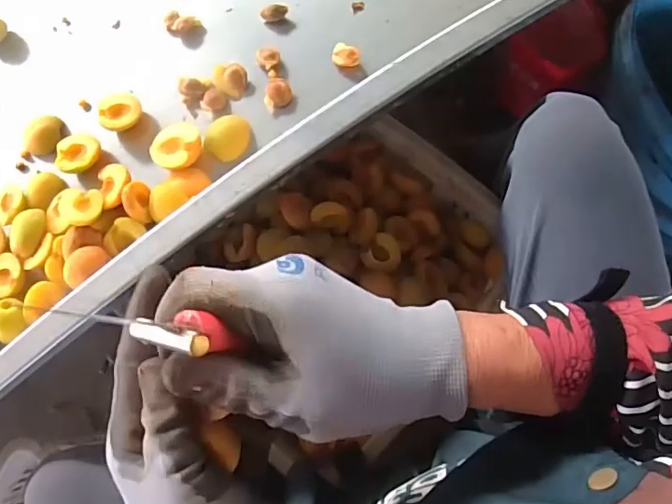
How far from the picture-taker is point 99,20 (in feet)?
1.808

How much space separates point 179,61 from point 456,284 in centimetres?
37.7

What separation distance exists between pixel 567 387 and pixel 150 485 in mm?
207

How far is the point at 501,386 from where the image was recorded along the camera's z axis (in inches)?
10.37

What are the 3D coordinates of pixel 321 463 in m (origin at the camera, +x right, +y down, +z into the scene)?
(-0.010, 0.209, 0.547)

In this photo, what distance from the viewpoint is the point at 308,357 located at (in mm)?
233

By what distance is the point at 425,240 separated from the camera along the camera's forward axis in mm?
654

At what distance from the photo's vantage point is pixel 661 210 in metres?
0.650

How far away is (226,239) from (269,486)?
0.896ft

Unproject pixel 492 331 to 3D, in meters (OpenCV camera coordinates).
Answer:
(0.077, 0.036, 0.272)

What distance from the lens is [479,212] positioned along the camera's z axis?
2.099ft

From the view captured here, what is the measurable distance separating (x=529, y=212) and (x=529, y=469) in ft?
0.674

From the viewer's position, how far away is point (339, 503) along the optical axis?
1.571 ft

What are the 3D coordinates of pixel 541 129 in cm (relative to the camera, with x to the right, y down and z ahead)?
(15.6, -9.6, 40.8)

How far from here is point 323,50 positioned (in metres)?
0.513

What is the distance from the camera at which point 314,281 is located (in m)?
0.245
